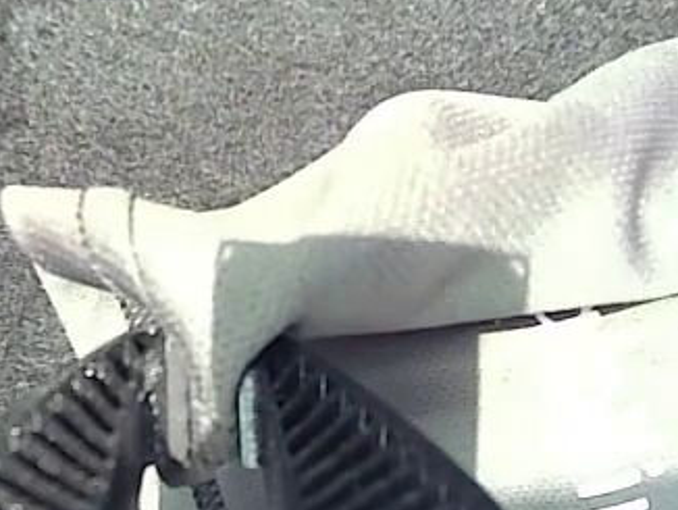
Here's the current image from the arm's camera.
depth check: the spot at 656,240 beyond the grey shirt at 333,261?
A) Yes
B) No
A)
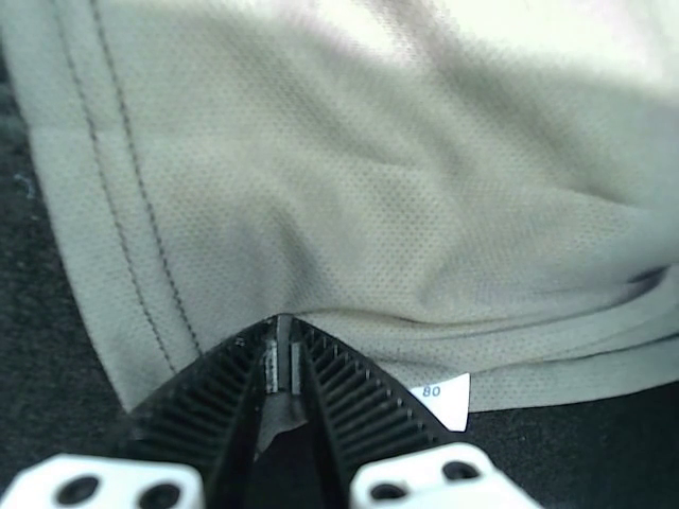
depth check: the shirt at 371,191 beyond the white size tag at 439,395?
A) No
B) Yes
A)
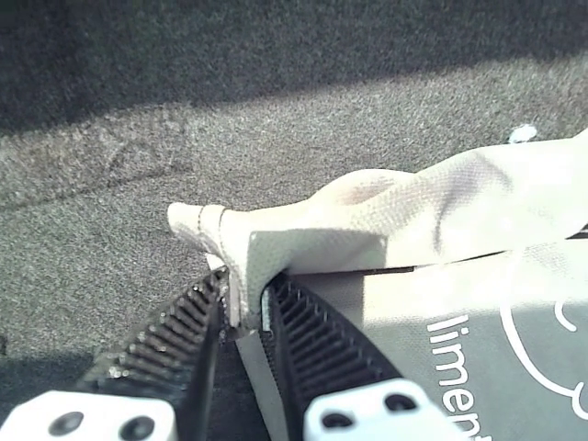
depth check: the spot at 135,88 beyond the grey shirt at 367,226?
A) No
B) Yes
B)
